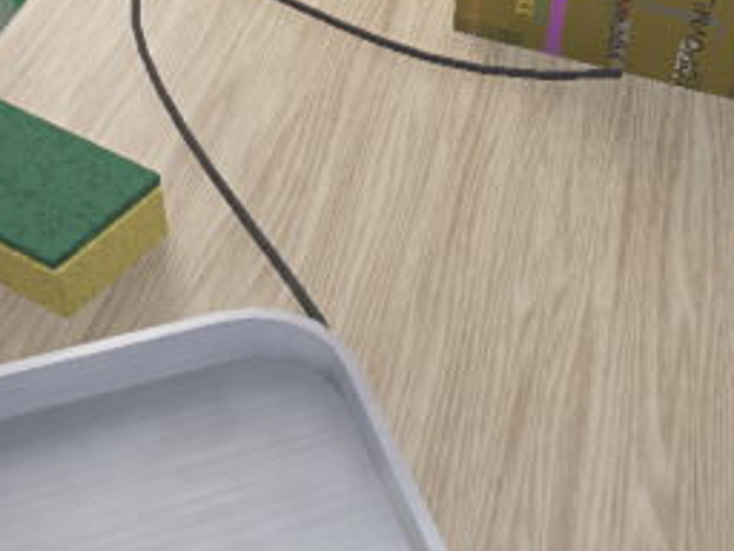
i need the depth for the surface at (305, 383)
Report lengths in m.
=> 0.472 m.
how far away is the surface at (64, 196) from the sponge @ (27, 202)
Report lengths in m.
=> The distance is about 0.015 m.
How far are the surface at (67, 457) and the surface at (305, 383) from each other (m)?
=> The distance is about 0.095 m.
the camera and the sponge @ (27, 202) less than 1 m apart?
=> yes
